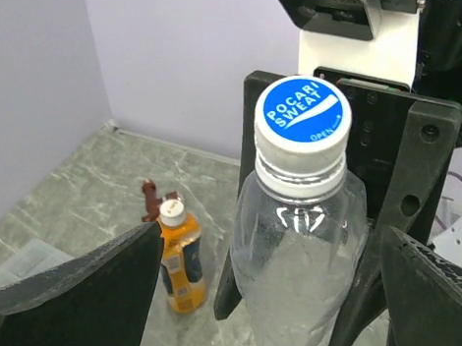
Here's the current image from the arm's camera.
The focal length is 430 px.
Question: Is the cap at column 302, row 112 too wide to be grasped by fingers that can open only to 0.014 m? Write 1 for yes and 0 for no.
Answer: 1

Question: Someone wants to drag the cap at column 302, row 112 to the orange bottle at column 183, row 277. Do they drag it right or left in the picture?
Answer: left

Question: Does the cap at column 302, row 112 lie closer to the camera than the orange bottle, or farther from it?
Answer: closer

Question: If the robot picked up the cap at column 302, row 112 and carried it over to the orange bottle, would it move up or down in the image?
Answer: down

